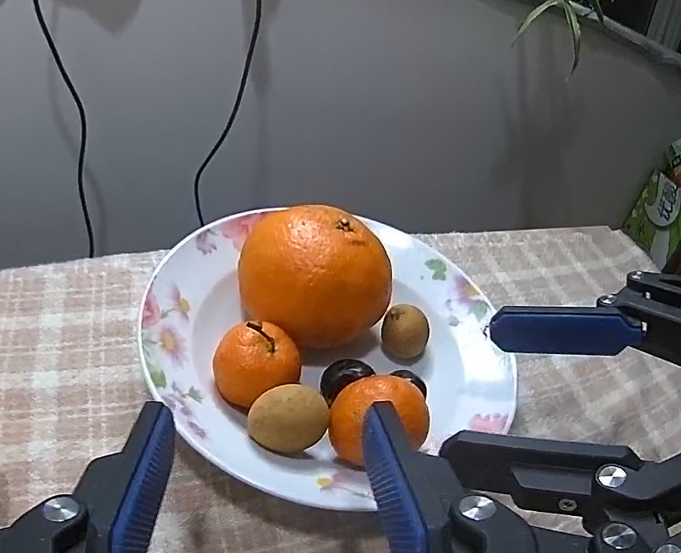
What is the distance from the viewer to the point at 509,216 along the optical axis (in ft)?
2.19

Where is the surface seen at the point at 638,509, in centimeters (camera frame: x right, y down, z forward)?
(7.1, 5.2, 9.0)

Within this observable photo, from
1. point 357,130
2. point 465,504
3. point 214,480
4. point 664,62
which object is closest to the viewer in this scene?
point 465,504

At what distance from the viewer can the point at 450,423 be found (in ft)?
0.69

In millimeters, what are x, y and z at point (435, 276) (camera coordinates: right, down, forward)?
(54, 0, 275)

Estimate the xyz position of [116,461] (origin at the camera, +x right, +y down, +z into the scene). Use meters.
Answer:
(-0.044, 0.037, 0.086)

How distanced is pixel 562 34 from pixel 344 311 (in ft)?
1.57

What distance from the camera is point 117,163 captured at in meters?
0.40

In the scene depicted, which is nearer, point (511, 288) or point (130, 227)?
point (511, 288)

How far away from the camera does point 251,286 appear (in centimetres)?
21.9

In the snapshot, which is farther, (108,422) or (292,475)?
(108,422)

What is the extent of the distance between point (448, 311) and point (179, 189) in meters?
0.30

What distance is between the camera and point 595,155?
65.2cm

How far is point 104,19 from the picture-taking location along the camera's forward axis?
12.40 inches

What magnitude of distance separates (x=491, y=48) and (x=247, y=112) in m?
0.27

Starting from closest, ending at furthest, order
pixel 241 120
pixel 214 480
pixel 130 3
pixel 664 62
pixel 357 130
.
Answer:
pixel 214 480, pixel 130 3, pixel 241 120, pixel 357 130, pixel 664 62

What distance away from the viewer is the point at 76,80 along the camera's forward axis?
33.8cm

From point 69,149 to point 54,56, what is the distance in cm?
10.1

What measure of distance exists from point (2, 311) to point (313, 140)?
33.5 centimetres

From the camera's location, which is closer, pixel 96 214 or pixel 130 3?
pixel 130 3

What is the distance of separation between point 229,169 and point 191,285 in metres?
0.26

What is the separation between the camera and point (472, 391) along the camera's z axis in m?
0.22

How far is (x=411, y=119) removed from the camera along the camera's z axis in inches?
19.58
